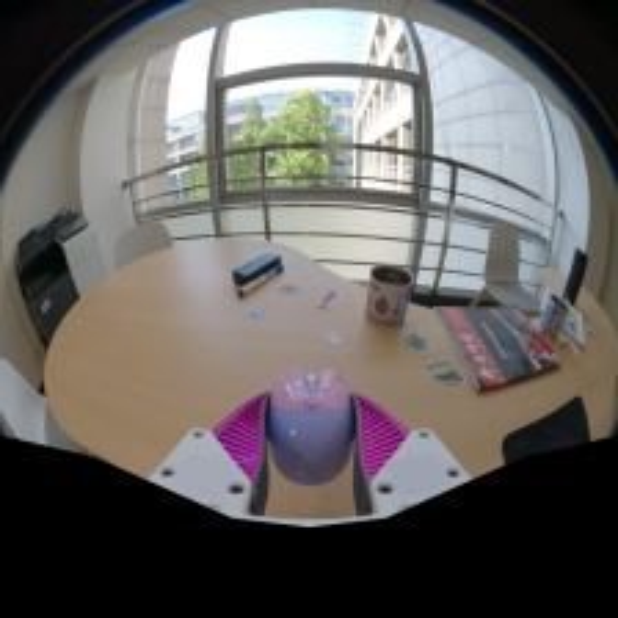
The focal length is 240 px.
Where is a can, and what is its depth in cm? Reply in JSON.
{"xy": [390, 293], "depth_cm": 35.5}
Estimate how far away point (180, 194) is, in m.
1.654
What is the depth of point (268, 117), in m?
1.257
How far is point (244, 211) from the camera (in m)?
1.677
